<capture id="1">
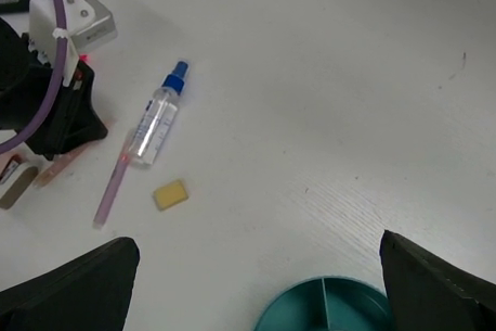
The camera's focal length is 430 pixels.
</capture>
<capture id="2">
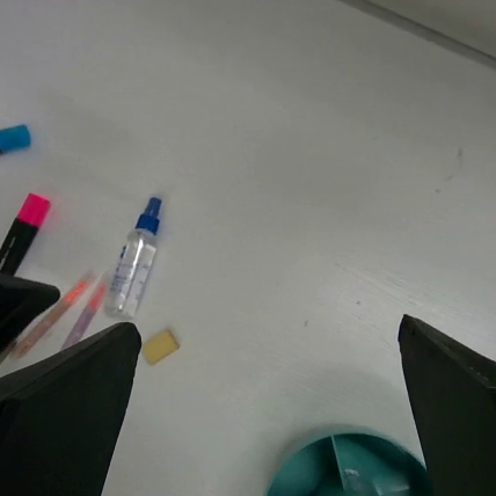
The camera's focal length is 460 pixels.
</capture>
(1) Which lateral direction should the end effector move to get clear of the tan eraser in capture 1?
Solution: Right
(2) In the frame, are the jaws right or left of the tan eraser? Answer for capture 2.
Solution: Right
